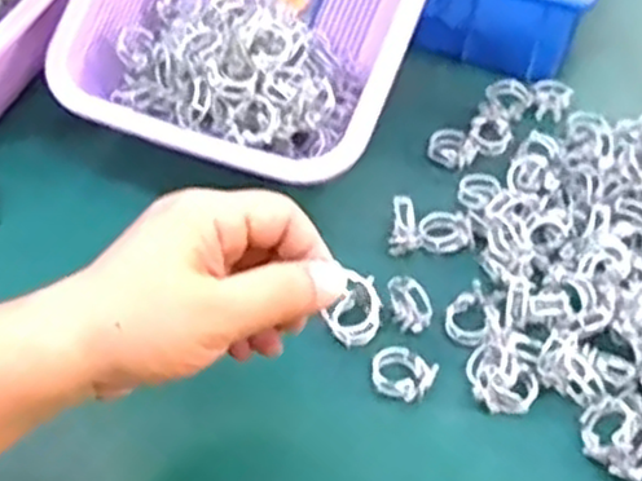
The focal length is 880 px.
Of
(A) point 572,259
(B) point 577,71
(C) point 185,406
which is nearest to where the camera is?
(C) point 185,406

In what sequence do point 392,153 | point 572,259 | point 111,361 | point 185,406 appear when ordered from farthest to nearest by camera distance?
point 392,153, point 572,259, point 185,406, point 111,361

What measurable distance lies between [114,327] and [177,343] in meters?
0.023

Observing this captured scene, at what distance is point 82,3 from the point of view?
514 mm

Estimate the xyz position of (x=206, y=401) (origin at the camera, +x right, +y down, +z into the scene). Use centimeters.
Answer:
(-5.6, 7.9, 42.9)

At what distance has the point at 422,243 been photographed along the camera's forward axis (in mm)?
497

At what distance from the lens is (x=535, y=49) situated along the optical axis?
1.953ft

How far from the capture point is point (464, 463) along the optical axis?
412mm

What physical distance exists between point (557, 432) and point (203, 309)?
20.0 centimetres

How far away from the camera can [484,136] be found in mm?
567

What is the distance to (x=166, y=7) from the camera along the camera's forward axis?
553 mm

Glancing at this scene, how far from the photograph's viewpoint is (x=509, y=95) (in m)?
0.571

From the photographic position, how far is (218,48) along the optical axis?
1.583 feet

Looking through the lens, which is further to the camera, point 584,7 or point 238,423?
point 584,7

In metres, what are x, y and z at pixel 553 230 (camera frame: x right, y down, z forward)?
(0.130, -0.005, 0.496)

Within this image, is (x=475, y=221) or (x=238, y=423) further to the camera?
(x=475, y=221)

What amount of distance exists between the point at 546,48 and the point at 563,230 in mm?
163

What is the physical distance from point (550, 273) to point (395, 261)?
85 mm

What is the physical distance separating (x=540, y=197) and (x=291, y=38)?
0.166 meters

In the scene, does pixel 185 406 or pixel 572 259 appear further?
pixel 572 259

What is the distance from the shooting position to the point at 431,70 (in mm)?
610

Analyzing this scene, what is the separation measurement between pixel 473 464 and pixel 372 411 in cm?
5.5

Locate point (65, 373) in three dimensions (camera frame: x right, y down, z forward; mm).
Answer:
(-90, 47, 307)
